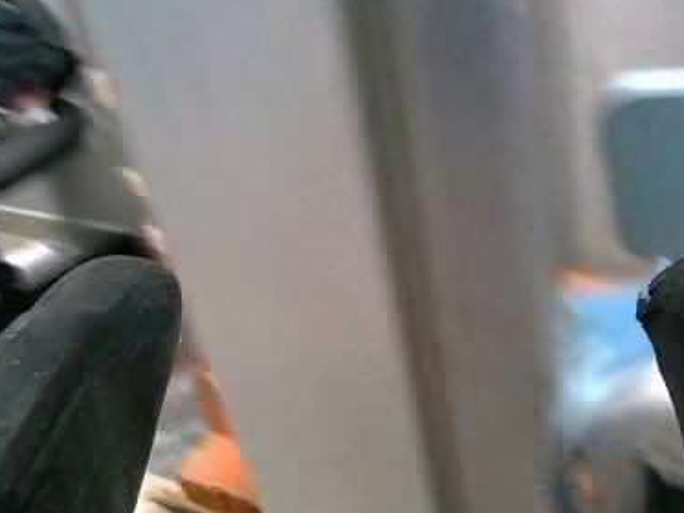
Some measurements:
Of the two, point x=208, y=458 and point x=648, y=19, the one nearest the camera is point x=648, y=19.
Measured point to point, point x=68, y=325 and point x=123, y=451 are 1.5 centimeters apart.
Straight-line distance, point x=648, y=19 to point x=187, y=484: 86.2 centimeters.
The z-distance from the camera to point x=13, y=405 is 6.5 centimeters.
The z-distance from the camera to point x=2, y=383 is 6.8 centimeters.
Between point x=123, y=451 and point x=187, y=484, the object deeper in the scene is point x=187, y=484.
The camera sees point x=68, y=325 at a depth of 7.7 centimeters.
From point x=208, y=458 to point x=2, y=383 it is 105.7 centimeters.
